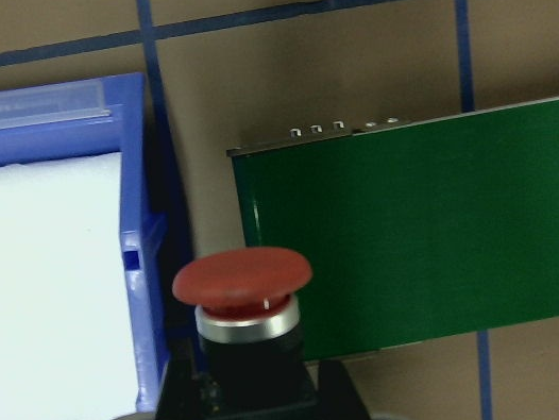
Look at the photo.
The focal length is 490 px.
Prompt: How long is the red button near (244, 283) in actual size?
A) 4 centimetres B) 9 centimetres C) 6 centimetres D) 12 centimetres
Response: A

